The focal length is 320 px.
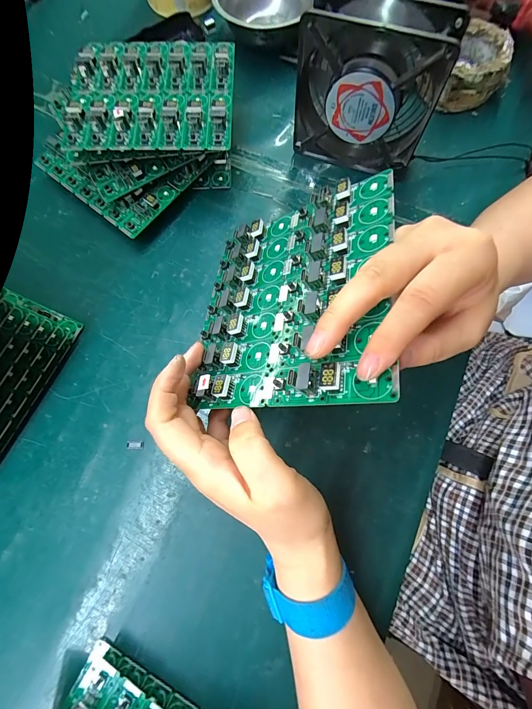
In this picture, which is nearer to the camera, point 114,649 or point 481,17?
point 114,649

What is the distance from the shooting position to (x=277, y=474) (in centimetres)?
15.2

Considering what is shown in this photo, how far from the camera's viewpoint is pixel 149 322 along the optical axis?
0.988ft

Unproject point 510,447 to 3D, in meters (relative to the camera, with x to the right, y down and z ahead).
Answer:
(0.186, 0.071, 0.240)

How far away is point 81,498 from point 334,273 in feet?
0.867

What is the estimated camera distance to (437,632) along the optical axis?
1.053 feet

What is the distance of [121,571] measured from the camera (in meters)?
0.246

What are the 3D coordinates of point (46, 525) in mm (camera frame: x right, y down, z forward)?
(-178, 138, 255)

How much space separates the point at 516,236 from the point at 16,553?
45.0cm

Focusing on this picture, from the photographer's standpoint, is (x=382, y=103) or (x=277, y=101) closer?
(x=382, y=103)

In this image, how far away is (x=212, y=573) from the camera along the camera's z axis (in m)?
0.245

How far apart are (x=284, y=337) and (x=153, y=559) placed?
0.677ft

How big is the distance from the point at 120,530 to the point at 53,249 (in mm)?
276

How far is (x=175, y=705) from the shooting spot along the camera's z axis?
0.218 m

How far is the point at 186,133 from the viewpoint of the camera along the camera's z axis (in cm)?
27.6

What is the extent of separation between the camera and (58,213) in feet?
1.088

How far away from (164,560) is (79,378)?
0.559 feet

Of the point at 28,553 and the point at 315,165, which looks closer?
the point at 28,553

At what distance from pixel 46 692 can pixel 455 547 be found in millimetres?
358

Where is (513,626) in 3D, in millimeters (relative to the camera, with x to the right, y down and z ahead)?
(142, 157, 182)

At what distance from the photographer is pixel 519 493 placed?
0.210 metres

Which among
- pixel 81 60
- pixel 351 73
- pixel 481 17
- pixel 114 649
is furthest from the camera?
pixel 481 17

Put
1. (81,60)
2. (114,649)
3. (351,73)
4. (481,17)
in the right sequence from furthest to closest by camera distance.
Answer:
(481,17), (81,60), (351,73), (114,649)
